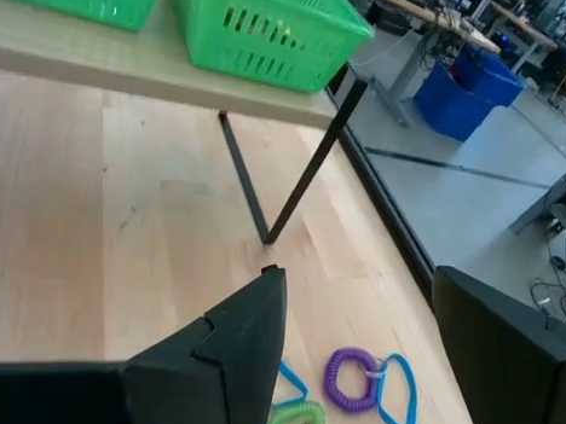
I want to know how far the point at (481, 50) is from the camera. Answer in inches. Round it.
115 inches.
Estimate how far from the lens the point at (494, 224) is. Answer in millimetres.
2387 millimetres.
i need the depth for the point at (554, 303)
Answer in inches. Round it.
78 inches.
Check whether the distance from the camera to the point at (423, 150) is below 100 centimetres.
Nope.
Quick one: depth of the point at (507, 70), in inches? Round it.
115 inches.
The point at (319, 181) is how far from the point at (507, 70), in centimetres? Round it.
318 centimetres.
